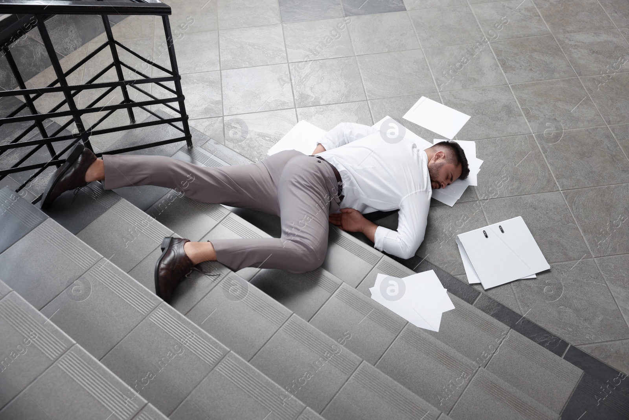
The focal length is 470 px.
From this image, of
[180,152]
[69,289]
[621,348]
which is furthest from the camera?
[180,152]

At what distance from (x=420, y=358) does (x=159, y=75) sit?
2.56 meters

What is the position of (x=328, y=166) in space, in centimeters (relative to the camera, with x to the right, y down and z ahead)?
(7, -22, 242)

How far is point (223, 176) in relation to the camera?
231 centimetres

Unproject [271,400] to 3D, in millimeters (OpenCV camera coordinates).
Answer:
(-141, 632, 1571)

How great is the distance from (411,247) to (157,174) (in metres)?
1.29

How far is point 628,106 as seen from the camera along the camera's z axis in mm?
3301

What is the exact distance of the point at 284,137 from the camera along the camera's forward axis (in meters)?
3.04

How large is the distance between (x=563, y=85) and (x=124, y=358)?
10.9 feet

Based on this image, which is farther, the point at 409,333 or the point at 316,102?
the point at 316,102

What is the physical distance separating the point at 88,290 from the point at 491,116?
2.67 m

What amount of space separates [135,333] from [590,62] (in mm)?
3618

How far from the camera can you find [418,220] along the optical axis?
2.40 metres

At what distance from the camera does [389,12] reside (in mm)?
3814

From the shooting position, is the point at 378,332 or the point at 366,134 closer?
the point at 378,332

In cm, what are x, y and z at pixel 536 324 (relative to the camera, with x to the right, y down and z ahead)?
(112, 58, 240)

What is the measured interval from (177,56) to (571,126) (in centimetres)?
279

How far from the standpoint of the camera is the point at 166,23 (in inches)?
90.3

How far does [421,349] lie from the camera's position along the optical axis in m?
2.02

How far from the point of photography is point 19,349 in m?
1.52

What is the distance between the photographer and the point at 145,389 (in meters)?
1.60

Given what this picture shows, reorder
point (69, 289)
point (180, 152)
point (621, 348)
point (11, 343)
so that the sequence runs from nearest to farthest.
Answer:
point (11, 343) → point (69, 289) → point (621, 348) → point (180, 152)

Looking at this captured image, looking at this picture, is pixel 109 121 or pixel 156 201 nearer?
pixel 156 201
